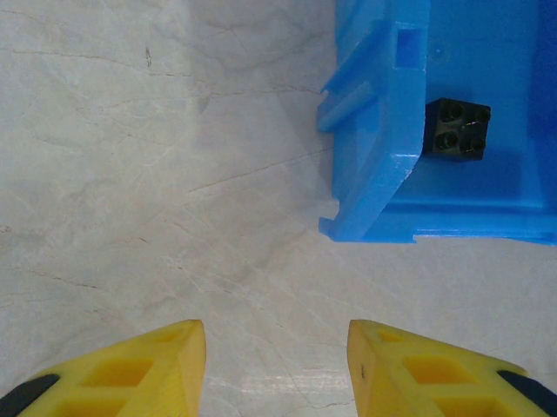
> Would a sideways shift to the camera's left take the gripper toward or away from the small black cube located at (x=455, y=134)?
A. away from
B. toward
A.
> Which side should I shove the small black cube located at (x=455, y=134) from, left or right, so it slides out of the frame across the more distant side edge?
A. left
B. right
B.
